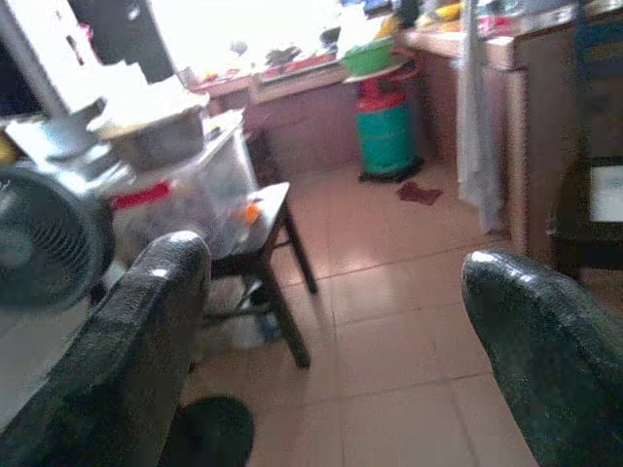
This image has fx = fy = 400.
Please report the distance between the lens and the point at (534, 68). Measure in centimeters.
98.9 cm

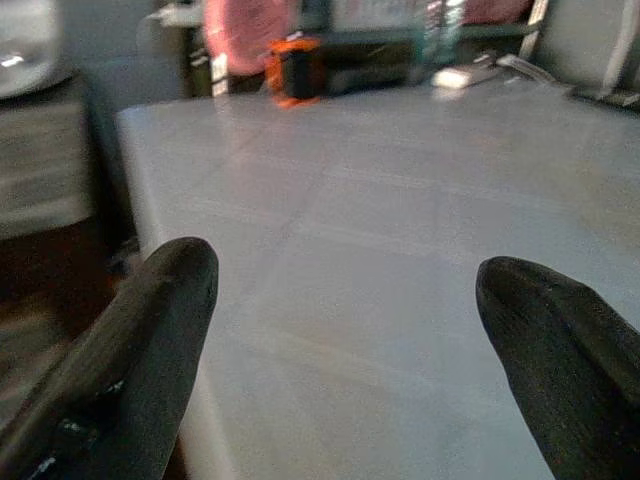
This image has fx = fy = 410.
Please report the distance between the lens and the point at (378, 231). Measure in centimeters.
29.5 cm

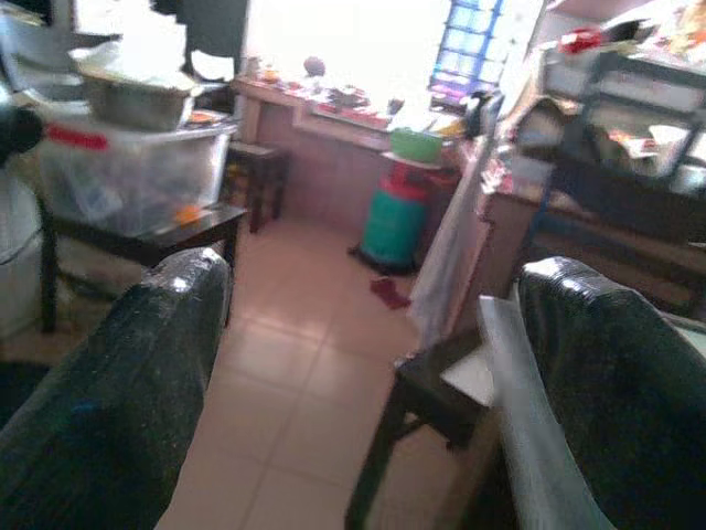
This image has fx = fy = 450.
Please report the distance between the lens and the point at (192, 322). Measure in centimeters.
7.8 cm

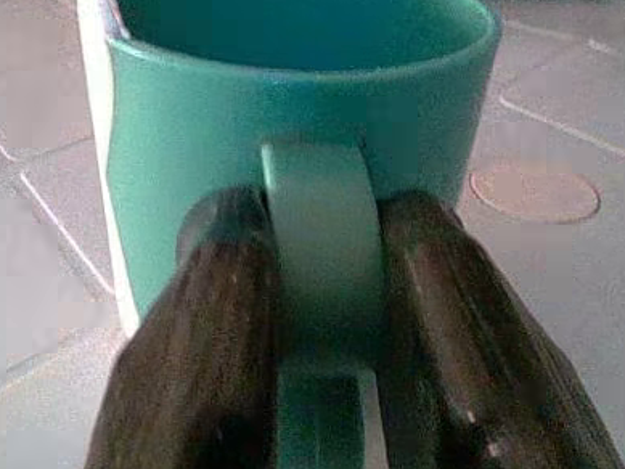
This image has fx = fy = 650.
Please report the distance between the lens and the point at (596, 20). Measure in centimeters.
43.7 cm

